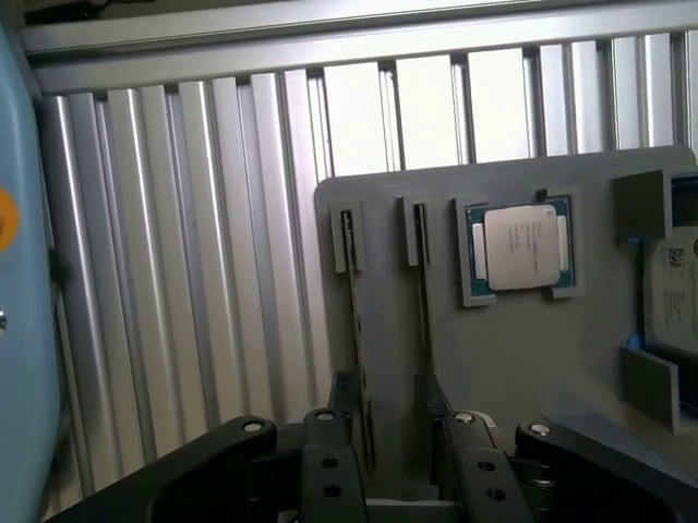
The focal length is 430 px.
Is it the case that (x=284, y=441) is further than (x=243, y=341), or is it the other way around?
(x=243, y=341)

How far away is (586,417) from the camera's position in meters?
0.23

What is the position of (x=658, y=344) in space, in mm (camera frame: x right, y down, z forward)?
(162, 41, 221)

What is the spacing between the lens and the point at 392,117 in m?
0.24

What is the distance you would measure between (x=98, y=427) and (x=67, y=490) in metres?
0.04

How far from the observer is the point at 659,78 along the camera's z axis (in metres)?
0.24

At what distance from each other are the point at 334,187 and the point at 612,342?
177 mm

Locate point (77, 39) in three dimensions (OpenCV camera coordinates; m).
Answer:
(-0.151, -0.127, 0.237)

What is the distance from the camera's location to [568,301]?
23.6 centimetres

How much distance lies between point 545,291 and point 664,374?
0.216 feet

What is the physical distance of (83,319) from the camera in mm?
251

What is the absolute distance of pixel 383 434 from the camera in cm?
24.1

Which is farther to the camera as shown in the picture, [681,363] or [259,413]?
[259,413]

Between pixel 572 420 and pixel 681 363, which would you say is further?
pixel 572 420

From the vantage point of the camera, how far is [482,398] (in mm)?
240

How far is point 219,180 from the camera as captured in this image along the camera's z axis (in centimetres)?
24.7

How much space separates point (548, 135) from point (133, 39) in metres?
0.24
